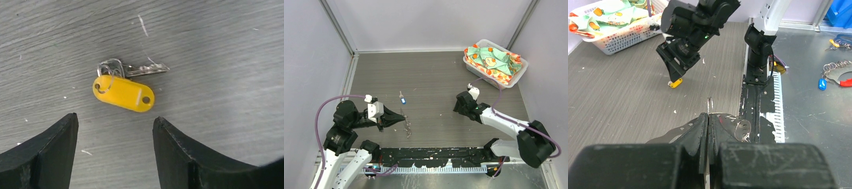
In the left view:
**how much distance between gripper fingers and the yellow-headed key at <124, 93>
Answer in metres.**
0.031

